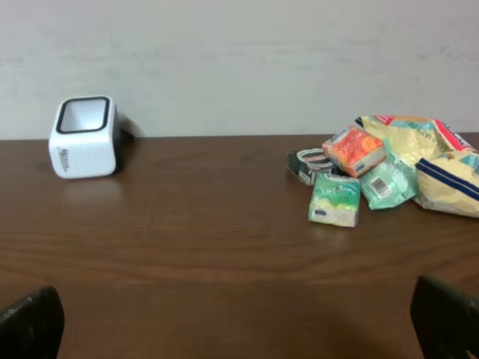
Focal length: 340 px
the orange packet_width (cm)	5.6
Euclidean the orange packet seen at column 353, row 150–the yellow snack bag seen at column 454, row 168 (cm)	10.9
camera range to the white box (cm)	47.1
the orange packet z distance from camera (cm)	42.5
